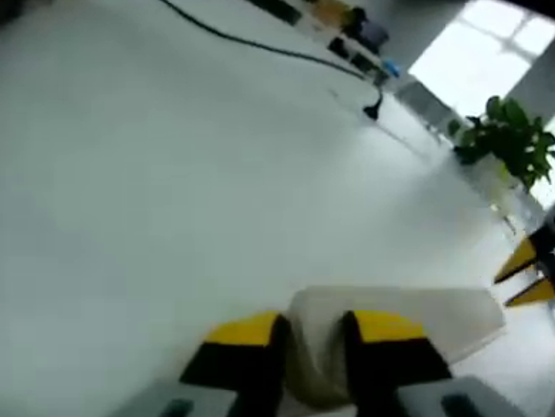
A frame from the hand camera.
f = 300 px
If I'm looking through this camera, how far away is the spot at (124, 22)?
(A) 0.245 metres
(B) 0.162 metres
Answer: (A) 0.245 metres
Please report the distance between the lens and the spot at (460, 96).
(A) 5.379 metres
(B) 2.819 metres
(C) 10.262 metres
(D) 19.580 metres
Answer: (B) 2.819 metres
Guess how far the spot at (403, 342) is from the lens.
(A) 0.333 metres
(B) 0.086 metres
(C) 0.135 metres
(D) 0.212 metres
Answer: (B) 0.086 metres
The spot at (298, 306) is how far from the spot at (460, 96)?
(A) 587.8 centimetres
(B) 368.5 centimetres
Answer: (B) 368.5 centimetres
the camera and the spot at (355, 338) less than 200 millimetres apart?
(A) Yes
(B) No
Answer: (A) Yes
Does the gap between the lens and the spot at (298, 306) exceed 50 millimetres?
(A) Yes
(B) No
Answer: (A) Yes
